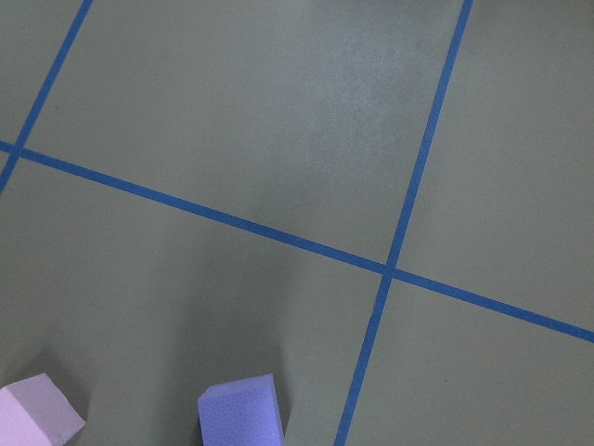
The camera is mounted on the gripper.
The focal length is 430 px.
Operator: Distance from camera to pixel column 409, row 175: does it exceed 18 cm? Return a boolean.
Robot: True
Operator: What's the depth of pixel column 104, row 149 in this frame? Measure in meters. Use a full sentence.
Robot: Pixel column 104, row 149 has a depth from the camera of 0.443 m.
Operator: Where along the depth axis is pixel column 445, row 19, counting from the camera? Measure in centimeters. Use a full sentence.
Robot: The distance from the camera to pixel column 445, row 19 is 47.8 cm.
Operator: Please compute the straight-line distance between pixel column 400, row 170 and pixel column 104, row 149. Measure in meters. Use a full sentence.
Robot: The straight-line distance between pixel column 400, row 170 and pixel column 104, row 149 is 0.308 m.
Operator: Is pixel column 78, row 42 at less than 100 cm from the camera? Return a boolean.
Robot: True
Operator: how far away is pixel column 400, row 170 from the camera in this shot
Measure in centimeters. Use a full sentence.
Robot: Along the camera's viewing axis, pixel column 400, row 170 is 44.7 cm out.
